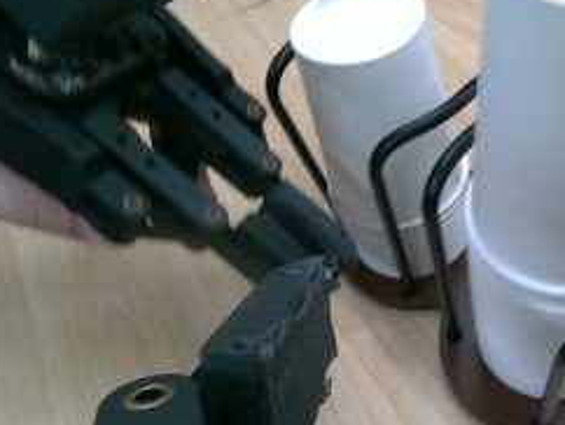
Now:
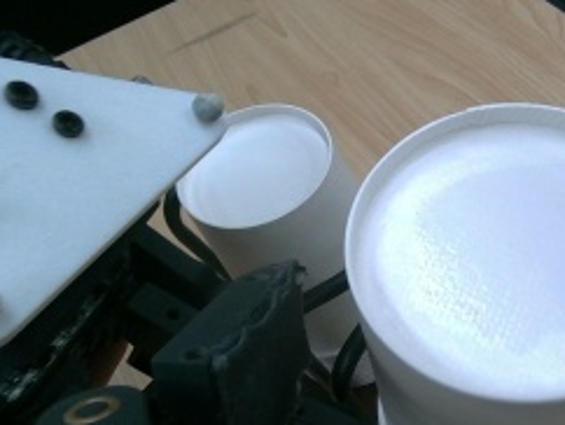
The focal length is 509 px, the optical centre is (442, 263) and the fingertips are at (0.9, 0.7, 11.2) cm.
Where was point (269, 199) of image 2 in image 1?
[367, 47]
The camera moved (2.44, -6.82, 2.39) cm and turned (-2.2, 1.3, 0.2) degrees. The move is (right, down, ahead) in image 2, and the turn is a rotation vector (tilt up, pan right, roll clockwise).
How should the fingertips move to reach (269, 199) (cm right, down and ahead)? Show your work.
Same point in image 1: (367, 47)
Lens distortion: small
With the camera's turn undone = (367, 47) rotated by (2.2, -1.3, -0.2) degrees = (353, 23)
Disparity in y = 23 - 199 = -176 px
Pixels from centre = 23 - 263 = -240 px
Depth = (focal length · move down - pixels from centre · move ahead) / disparity = (509 · (-6.82) - (-240) · 2.39) / (-176) = (-3471.38 - (-573.6)) / (-176) = -2897.78 / (-176) = 16.5 cm
Right of the camera = (x - centre x) · depth / focal length = (269 - 442) · 16.5 / 509 = -5.6 cm
Down from the camera = (y - centre y) · depth / focal length = (199 - 263) · 16.5 / 509 = -2.1 cm
From the fingertips = (right, down, depth) - fingertips = (-5.6, -2.1, 16.5) - (0.9, 0.7, 11.2) = (-6.5, -2.8, 5.3) cm
Between the fingers? no
